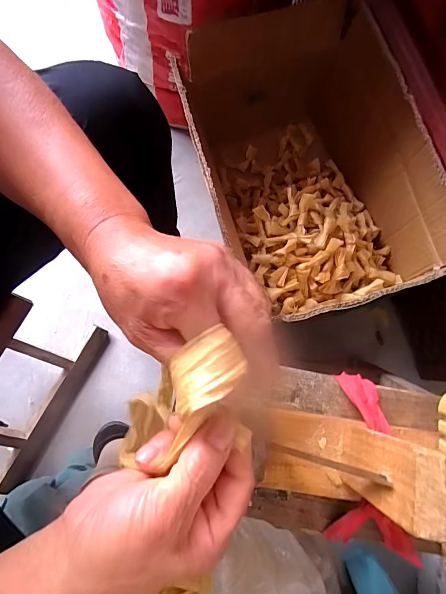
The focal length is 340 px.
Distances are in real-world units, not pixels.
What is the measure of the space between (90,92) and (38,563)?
35.5 cm

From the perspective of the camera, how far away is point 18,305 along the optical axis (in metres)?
0.404

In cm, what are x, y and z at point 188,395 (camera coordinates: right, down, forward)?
(-1.7, 5.0, 17.4)

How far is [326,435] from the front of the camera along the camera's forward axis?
0.928 ft

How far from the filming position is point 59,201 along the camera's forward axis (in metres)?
0.208

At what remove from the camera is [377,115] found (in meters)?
0.586

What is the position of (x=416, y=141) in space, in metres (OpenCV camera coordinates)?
(0.278, -0.223, 0.472)

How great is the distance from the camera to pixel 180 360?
0.597 feet

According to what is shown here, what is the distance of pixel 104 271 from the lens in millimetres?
192

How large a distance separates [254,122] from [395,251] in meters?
0.376

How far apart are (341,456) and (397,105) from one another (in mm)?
508

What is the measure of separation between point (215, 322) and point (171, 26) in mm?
578

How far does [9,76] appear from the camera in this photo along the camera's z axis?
0.741 ft

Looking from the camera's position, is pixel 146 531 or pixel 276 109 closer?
pixel 146 531

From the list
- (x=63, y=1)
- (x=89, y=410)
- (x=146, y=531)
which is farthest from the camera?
(x=63, y=1)

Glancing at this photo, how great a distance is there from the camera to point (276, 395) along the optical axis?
308mm

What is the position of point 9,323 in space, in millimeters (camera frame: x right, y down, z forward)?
(-252, 31, 405)

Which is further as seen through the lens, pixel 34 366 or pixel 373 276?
pixel 34 366

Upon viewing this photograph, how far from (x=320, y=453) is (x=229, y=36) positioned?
1.895 feet

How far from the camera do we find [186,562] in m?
0.178

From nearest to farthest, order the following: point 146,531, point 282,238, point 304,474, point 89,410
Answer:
point 146,531, point 304,474, point 282,238, point 89,410

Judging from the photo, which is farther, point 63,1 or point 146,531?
point 63,1
